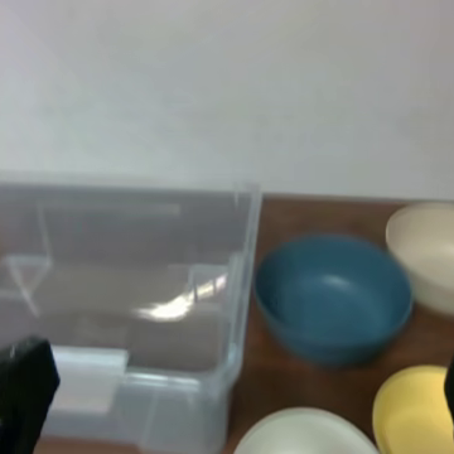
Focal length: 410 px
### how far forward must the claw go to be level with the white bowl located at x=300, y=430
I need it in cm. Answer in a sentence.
Projected onto the approach axis, the distance from the fingertips to the white bowl located at x=300, y=430 comes to 16.6cm.

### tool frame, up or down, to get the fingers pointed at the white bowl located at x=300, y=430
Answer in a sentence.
For pointing at the white bowl located at x=300, y=430, the required vertical shift in the end effector's frame is down.

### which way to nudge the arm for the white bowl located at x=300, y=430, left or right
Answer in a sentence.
Aligning the TCP with the white bowl located at x=300, y=430 requires a shift to the right.

